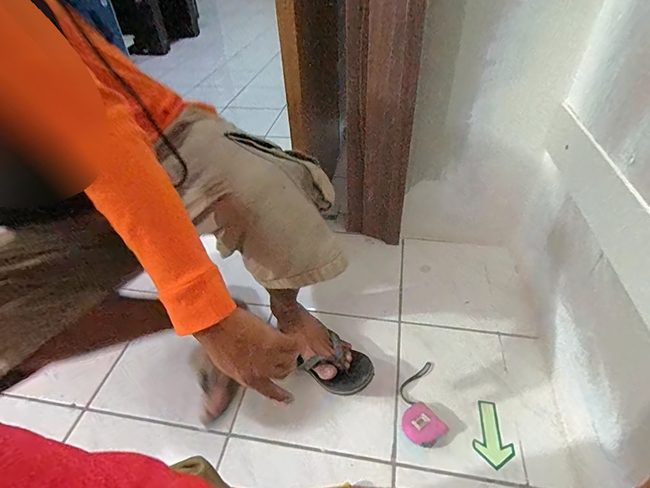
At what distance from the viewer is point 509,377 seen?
0.75m

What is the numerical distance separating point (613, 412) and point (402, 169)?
630 mm

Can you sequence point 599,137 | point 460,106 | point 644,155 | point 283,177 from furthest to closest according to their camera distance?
point 460,106
point 599,137
point 644,155
point 283,177

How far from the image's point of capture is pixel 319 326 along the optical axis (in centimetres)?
77.8

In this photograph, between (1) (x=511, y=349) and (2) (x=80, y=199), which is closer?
(2) (x=80, y=199)

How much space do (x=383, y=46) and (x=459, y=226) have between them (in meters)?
0.51

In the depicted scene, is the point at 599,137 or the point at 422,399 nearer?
the point at 599,137

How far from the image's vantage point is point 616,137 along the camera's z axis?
0.59 m

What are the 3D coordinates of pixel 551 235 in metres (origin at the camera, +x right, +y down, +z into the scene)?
(0.477, -0.017, 0.782)

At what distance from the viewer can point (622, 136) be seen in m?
0.57

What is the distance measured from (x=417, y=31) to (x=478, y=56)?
0.13m

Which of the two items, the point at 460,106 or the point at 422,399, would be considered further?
the point at 460,106

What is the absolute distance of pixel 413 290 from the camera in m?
0.94

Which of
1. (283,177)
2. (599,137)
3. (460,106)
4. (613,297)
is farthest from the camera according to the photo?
(460,106)

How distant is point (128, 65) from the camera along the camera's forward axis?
583mm

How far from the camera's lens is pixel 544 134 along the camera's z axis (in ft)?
2.69

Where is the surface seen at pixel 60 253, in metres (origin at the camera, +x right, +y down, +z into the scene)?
(-0.420, 0.015, 0.592)

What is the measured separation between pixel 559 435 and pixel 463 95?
67.7 cm

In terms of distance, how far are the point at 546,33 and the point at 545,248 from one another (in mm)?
429

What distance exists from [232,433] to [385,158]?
698mm

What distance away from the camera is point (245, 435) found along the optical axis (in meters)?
0.69

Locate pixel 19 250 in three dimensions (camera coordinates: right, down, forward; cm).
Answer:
(-45.9, 1.0, 55.8)

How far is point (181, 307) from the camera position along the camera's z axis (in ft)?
1.31
